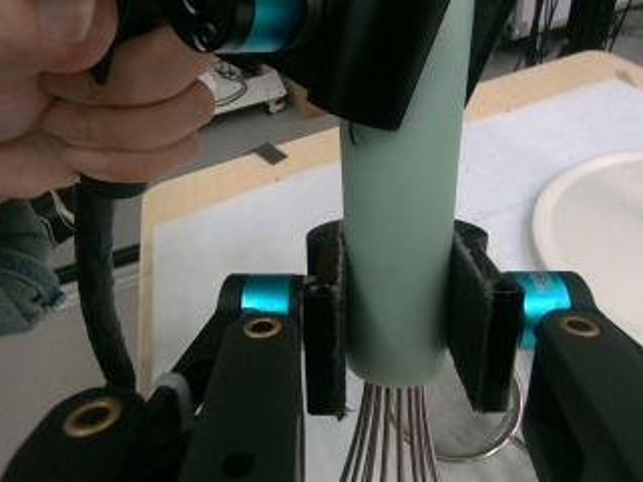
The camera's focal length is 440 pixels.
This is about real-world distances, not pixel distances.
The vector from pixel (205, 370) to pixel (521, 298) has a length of 5 cm.
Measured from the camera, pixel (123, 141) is 14 cm away.
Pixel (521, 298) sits 7 cm from the camera.
